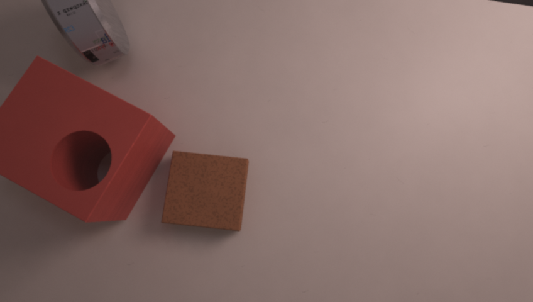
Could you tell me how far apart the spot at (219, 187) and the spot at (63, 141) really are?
12.1 cm
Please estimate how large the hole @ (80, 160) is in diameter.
4.4 cm
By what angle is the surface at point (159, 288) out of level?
0°
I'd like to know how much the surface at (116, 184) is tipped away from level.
90°
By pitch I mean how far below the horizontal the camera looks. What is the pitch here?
79°
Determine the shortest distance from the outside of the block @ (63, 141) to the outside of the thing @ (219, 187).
1.2 cm
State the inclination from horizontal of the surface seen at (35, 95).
0°
